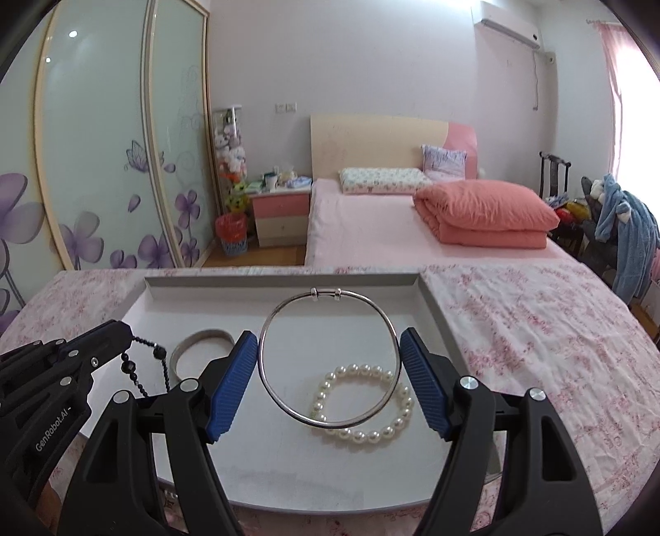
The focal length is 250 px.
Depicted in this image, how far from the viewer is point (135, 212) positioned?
104.6 centimetres

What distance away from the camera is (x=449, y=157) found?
5.873ft

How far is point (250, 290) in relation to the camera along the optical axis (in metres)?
0.259

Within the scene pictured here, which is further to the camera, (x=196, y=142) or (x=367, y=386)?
(x=196, y=142)

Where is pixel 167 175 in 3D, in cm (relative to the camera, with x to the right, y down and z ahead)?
(-102.3, -58.1, 129.3)

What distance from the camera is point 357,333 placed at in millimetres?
226

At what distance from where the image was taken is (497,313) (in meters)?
0.235

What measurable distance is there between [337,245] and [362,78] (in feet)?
5.143

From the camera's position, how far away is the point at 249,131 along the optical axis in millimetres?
1839

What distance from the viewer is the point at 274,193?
177.9cm

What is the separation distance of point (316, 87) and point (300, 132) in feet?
1.369

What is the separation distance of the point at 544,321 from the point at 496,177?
2503 mm

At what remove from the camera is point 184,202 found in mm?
1523

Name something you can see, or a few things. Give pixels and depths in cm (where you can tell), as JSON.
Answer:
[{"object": "thin silver ring bangle", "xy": [330, 421]}, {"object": "pearl bracelet", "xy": [366, 432]}, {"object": "flowered cloth", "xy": [536, 330], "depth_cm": 20.4}, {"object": "dark bead string", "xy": [144, 373]}, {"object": "pink bed", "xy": [392, 231], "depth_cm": 116.3}, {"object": "shallow grey-rimmed white tray", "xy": [285, 282], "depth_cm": 25.7}]

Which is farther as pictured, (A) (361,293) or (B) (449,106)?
(B) (449,106)

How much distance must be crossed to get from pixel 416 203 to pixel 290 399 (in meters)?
1.416

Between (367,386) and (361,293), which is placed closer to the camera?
(367,386)

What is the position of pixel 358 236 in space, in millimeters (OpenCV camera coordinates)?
(125, -137, 1117)
